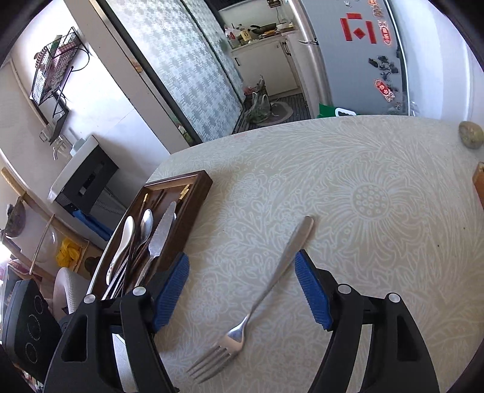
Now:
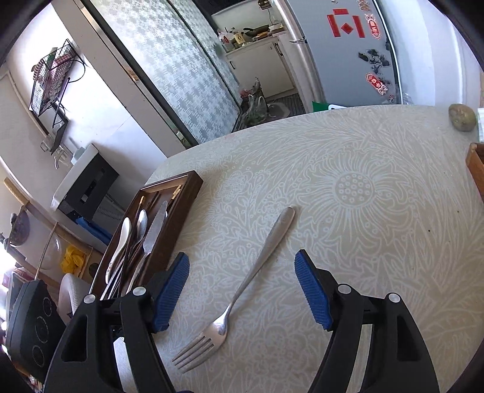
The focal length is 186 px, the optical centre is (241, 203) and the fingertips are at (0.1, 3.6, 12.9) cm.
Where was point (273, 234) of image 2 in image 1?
[291, 244]
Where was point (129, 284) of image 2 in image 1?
[133, 286]
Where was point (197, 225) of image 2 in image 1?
[208, 228]
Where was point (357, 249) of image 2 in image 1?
[373, 261]
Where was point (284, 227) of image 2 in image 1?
[302, 236]
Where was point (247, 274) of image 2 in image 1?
[266, 284]
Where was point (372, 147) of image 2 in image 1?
[387, 158]
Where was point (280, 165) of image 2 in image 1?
[296, 170]
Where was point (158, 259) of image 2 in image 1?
[167, 263]
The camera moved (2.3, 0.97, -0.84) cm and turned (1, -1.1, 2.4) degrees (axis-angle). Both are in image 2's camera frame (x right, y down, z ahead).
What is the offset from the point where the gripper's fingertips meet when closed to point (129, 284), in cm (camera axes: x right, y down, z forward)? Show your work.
Same point in image 1: (133, 286)
Lens distortion: too large to triangulate
Estimated depth ≈ 22.4 cm
Right of the camera ≈ -17.0 cm
Down from the camera ≈ 12.2 cm
From the fingertips = (right, down, depth) - fingertips = (-17.0, 12.2, 22.4) - (0.1, 3.6, 12.9) = (-17.1, 8.6, 9.5) cm
Would the fingertips close on that exact spot? no
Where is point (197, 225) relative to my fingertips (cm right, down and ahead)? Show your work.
Same point in image 1: (208, 228)
Lens distortion: small
Corrected for the turn = (208, 228) rotated by (-1, 1.1, -2.4) degrees = (213, 233)
Parallax in x = 213 - 197 = 16 px
Pixels from centre = 213 - 241 = -28 px
Depth = (focal length × move right - pixels from centre × move ahead) / parallax = (186 × 2.3 - (-28) × (-0.84)) / 16 = (427.8 - 23.52) / 16 = 404.28 / 16 = 25.3 cm
Right of the camera ≈ -6.1 cm
Down from the camera ≈ 2.9 cm
From the fingertips = (right, down, depth) - fingertips = (-6.1, 2.9, 25.3) - (0.1, 3.6, 12.9) = (-6.2, -0.7, 12.4) cm
Would the fingertips close on that exact spot? no
